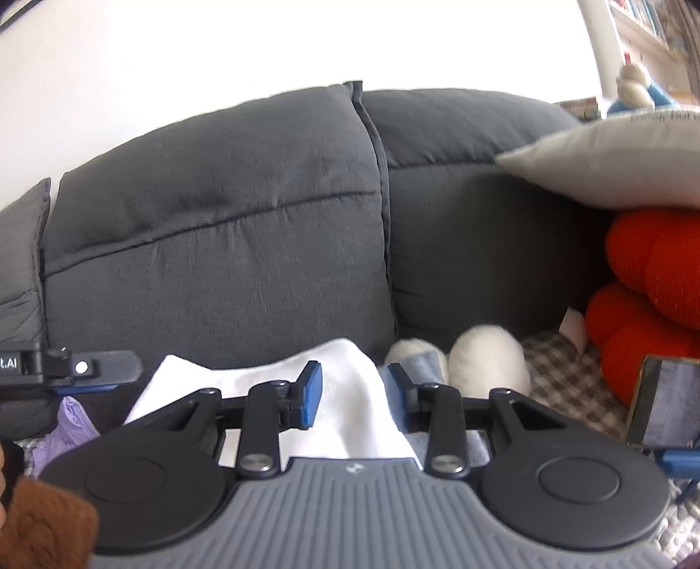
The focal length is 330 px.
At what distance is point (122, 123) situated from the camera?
1.609 ft

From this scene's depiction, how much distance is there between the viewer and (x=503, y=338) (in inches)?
12.06

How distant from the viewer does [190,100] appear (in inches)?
20.38

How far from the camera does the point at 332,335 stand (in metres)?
0.363

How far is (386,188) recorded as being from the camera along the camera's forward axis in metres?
0.431

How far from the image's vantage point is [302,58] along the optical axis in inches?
21.34

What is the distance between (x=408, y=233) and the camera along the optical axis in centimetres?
43.6

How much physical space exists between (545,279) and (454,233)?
0.511ft

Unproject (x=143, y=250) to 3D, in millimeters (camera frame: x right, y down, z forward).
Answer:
(-282, -54, 374)

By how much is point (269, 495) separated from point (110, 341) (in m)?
0.426

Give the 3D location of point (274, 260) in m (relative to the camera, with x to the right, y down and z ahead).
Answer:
(-0.088, -0.034, 0.367)

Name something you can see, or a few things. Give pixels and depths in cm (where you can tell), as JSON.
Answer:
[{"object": "holder", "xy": [680, 465]}, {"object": "grey checked cover", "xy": [565, 377], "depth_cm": 34.9}, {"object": "white wall", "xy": [219, 53], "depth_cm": 49.8}, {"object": "dark grey fabric sofa", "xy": [219, 245], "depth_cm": 37.1}, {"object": "crumpled lilac cloth", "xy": [72, 420]}]

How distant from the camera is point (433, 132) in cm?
44.6

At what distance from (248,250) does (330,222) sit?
103 millimetres

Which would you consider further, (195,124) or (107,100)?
(107,100)

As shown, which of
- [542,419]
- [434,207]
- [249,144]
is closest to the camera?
[542,419]

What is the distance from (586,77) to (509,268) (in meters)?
0.945

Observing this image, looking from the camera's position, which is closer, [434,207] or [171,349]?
[171,349]
